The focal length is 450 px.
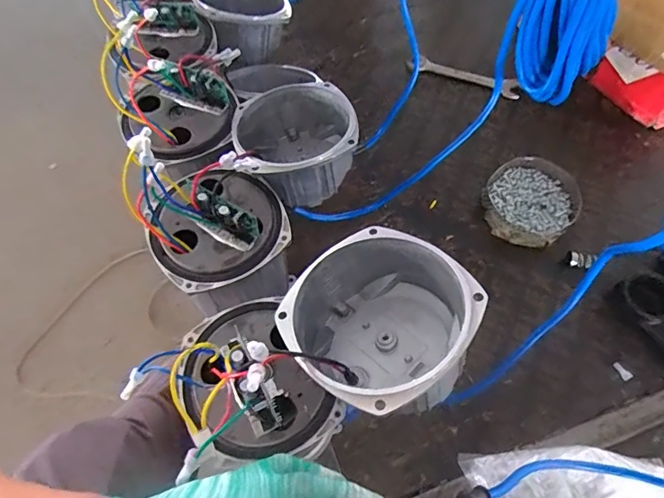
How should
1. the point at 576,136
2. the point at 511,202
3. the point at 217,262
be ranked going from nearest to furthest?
the point at 217,262 < the point at 511,202 < the point at 576,136

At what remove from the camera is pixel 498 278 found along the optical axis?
676mm

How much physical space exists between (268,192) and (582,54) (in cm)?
32.1

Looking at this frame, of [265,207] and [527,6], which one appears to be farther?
[265,207]

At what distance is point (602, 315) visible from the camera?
0.648 m

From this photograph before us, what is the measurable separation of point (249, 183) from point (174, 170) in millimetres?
97

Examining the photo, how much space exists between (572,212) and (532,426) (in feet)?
1.083

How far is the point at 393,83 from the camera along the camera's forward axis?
857 mm

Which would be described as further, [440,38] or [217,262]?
[440,38]

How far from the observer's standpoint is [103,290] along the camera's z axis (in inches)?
68.79

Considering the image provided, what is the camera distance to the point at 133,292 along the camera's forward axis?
1721mm

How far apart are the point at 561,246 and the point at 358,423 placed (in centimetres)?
39.8

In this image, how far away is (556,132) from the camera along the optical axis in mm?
802

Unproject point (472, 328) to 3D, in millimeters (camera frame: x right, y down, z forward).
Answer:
(92, 52, 296)

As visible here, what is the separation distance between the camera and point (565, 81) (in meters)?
0.428

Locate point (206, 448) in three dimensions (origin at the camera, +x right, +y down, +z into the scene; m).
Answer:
(-0.083, 0.132, 0.298)

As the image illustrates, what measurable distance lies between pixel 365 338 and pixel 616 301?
18.87 inches

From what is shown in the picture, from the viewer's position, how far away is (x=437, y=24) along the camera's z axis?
974 mm

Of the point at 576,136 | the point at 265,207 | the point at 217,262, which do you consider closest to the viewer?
the point at 217,262

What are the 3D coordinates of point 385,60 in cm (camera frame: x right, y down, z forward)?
(10.5, -36.9, 88.5)

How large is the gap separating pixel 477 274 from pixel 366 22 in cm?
58.8

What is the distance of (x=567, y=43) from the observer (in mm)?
388

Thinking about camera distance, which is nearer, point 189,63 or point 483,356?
point 189,63
